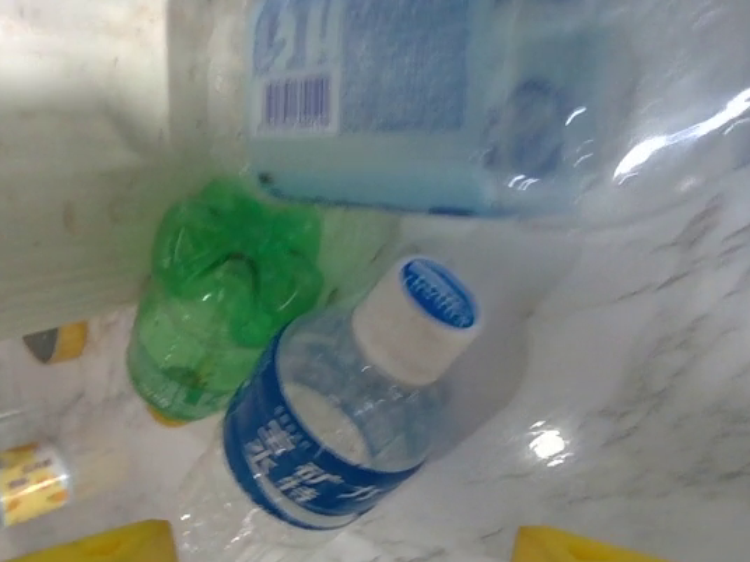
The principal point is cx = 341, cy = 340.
Q: Identify the bottle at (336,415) and give its position relative to the camera as x, y, z in centimeters, using the axes x right, y down, z forward.
A: (-0.1, 2.1, 15.2)
Q: Suppose the fingertips of the gripper sit at the origin. Along the camera axes, x right, y down, z forward, where is the barcode, in centimeters?
A: (-1.2, -9.4, 4.2)
